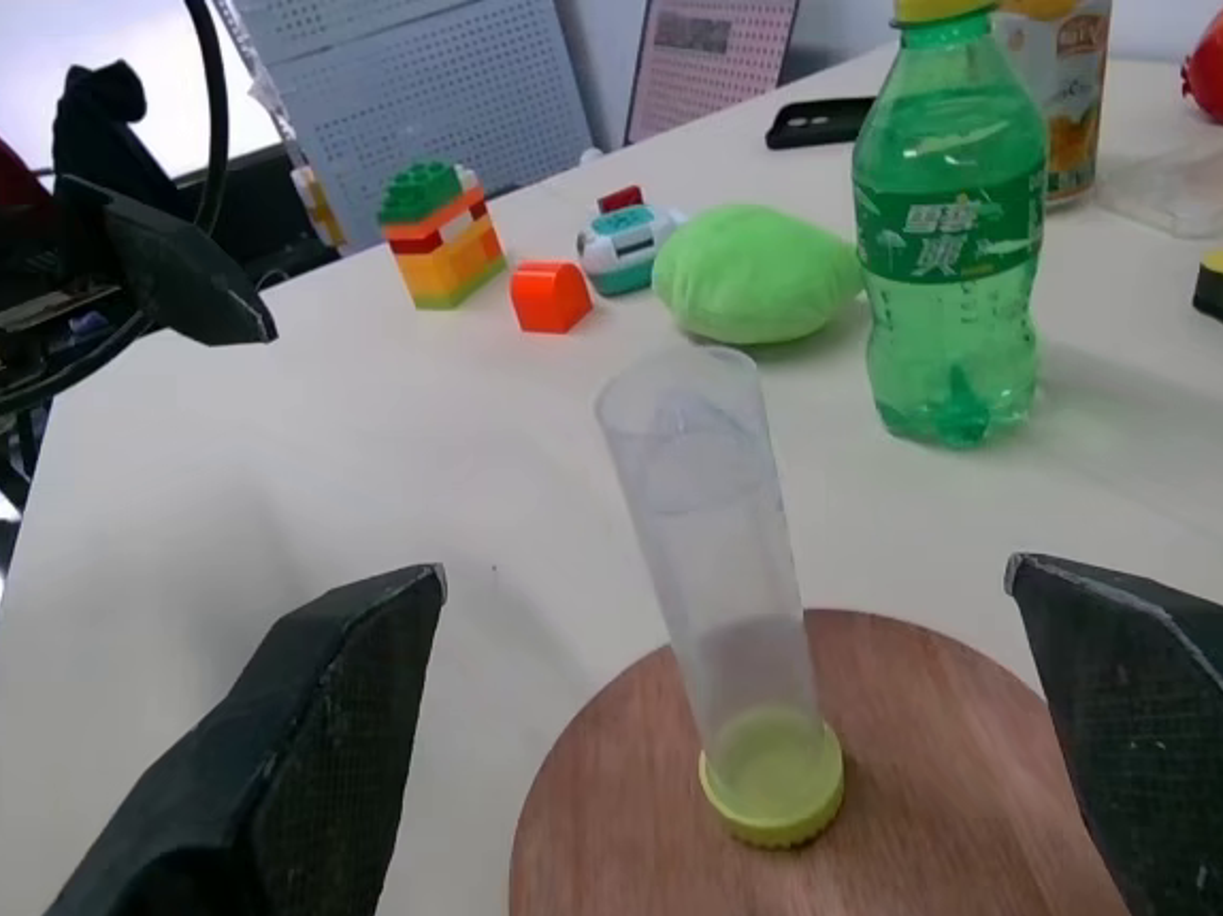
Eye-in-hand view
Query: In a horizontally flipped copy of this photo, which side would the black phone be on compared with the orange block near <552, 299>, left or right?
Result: left
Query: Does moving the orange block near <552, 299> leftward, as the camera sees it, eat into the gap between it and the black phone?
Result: no
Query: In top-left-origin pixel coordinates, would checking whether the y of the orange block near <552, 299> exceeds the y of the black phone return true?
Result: yes
